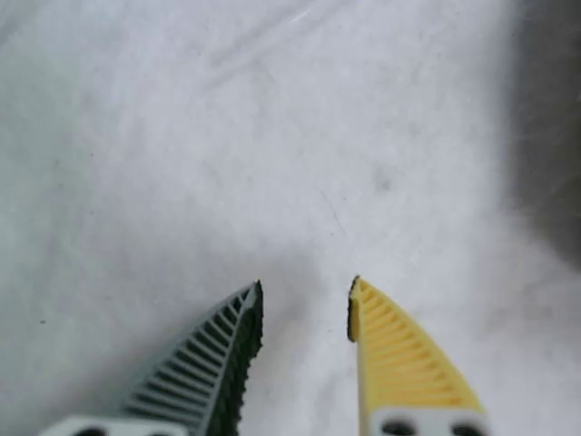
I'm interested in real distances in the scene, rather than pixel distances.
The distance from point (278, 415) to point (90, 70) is 14.7 cm.
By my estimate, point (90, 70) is 16.0 cm from the camera.
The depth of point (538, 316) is 15.0 cm.
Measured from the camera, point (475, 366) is 14.7 cm away.
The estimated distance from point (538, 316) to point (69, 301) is 17.0 cm.
